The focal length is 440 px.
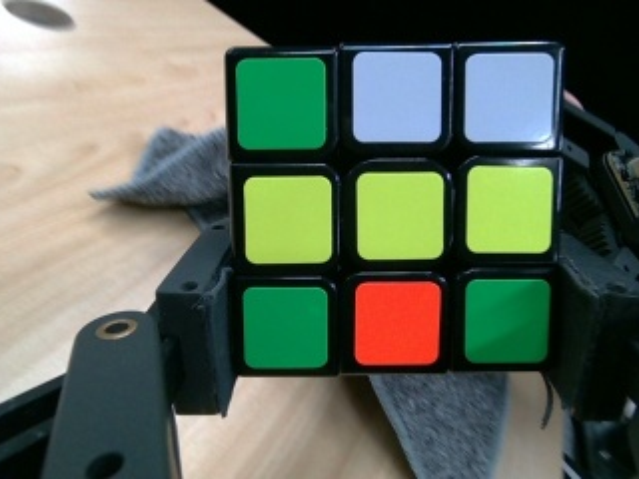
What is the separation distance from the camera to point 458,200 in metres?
0.080

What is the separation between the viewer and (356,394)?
230mm

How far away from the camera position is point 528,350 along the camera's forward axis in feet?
0.270

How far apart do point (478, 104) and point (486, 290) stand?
34 mm

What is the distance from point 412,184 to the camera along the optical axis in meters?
0.080

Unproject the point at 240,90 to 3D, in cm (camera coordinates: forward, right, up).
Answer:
(8.0, -1.4, 2.7)

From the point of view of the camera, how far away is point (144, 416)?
5.4 cm

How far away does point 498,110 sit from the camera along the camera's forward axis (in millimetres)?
77

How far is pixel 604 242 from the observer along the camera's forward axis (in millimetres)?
165

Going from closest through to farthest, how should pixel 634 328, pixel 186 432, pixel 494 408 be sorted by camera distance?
pixel 634 328, pixel 186 432, pixel 494 408

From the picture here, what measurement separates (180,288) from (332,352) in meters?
0.031

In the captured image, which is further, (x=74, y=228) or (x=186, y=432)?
(x=74, y=228)

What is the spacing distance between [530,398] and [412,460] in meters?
0.120

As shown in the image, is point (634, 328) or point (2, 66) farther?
point (2, 66)

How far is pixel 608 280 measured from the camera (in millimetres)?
73

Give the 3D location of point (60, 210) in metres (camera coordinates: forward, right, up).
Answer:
(0.234, -0.137, 0.015)

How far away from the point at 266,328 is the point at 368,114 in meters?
0.045

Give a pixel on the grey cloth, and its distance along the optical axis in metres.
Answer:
(160, 166), 0.250 metres

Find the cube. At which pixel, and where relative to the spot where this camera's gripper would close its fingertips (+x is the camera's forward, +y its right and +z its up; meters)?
[396, 210], offset (-0.030, 0.001, 0.007)
